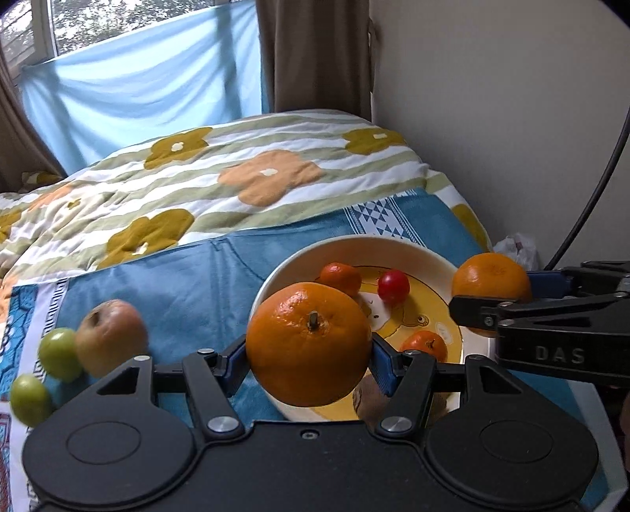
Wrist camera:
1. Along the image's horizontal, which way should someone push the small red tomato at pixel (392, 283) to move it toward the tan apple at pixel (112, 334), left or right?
Left.
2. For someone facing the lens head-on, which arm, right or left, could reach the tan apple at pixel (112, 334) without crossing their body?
Right.
